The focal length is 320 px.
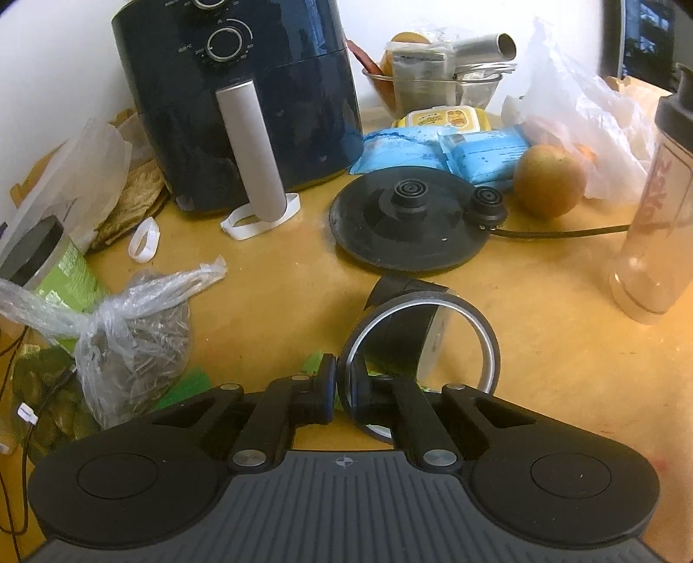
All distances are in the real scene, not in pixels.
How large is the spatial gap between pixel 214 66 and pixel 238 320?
228 mm

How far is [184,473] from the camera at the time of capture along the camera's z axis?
0.051m

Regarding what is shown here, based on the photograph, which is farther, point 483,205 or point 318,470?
point 483,205

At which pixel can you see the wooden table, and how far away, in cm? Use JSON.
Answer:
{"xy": [282, 295], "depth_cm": 25.9}

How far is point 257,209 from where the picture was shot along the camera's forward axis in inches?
10.85

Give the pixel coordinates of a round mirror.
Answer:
(455,312)

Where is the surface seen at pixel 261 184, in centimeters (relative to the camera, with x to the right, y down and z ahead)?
(-7.1, -9.0, 26.2)

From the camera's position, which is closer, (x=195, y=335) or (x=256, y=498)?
(x=256, y=498)

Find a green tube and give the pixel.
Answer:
(313, 361)

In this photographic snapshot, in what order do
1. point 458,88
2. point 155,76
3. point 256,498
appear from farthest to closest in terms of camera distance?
point 458,88
point 155,76
point 256,498

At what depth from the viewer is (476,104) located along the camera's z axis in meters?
0.382

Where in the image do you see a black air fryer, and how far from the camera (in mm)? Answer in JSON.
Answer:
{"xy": [243, 95], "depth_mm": 214}

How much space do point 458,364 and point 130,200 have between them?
0.494 meters

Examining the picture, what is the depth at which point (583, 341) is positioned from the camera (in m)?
0.189

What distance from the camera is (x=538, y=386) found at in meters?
0.176

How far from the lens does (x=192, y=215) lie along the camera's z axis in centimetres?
37.2

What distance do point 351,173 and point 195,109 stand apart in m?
0.196

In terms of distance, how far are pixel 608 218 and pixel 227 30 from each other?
1.420ft

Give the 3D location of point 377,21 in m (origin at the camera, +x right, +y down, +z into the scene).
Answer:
(0.067, -0.527, 0.468)

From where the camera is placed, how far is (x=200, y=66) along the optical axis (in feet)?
0.716

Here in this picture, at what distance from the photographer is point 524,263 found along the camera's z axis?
0.806 ft
